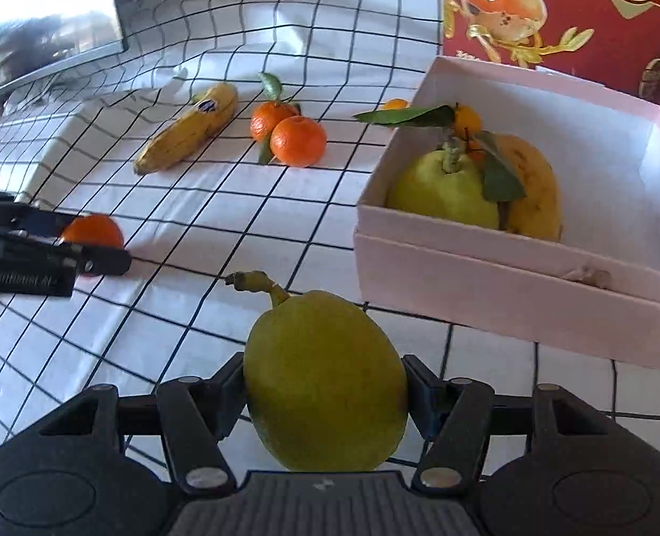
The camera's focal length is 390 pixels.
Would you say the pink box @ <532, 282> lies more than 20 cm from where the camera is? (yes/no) no
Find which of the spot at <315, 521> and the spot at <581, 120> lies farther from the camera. spot at <581, 120>
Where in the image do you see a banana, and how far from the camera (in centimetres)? <535, 186>, 21.0 cm
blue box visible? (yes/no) no
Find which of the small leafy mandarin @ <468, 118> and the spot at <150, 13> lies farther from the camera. spot at <150, 13>
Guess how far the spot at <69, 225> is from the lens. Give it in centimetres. 22.7
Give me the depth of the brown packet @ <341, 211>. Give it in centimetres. can't see any brown packet
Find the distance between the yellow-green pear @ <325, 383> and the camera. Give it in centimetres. 10.2
